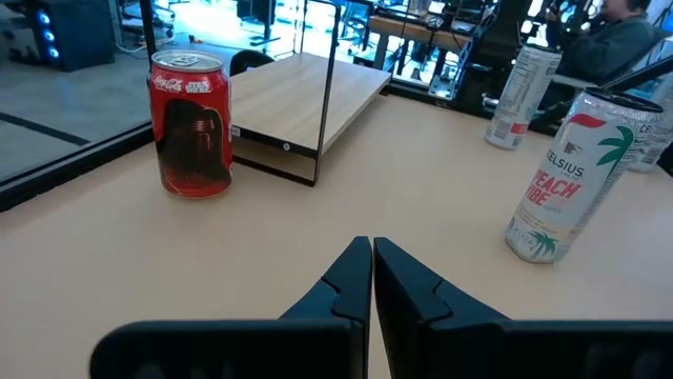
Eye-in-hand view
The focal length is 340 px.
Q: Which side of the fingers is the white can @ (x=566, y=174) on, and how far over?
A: 16.8 centimetres to the right
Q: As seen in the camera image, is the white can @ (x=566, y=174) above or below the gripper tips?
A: above
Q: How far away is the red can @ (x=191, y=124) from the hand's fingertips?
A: ~22.0 centimetres
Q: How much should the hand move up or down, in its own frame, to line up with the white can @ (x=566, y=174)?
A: 2.1 centimetres down
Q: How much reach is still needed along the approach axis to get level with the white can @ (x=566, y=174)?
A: ~16.0 centimetres
